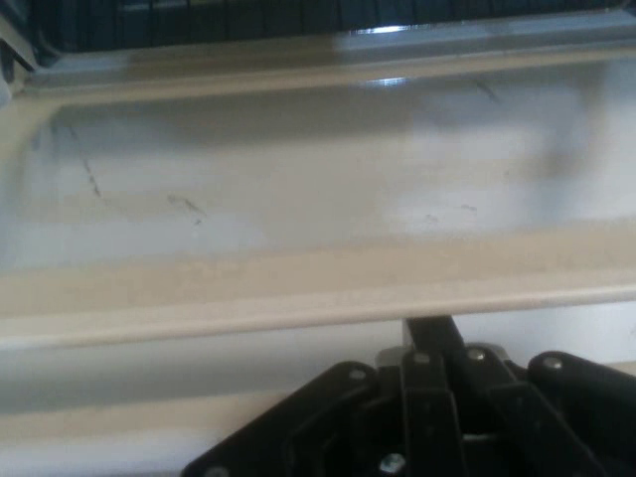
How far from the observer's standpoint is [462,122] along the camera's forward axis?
405mm

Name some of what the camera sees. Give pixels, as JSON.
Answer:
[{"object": "door glass", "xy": [297, 179]}, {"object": "handle", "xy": [297, 303]}]

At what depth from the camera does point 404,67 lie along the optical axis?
0.410 meters

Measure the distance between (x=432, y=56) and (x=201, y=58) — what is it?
0.156 meters

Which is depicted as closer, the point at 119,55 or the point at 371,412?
the point at 371,412

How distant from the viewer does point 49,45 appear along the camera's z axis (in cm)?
38.5

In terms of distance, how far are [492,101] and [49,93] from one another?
295 mm

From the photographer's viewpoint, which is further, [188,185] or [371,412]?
[188,185]

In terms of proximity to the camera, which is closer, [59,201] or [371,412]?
[371,412]

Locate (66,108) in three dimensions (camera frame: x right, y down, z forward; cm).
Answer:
(-16.9, -8.7, 40.6)

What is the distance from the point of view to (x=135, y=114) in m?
0.406

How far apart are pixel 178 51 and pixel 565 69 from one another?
26.2cm

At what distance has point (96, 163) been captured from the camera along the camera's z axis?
0.399 meters

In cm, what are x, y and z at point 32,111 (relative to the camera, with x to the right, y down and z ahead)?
(-19.0, -8.4, 40.3)

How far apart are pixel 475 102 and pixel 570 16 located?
8.0 centimetres

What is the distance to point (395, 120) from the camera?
40.5cm

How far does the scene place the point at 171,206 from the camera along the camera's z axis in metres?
0.392

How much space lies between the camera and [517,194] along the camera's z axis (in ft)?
1.291
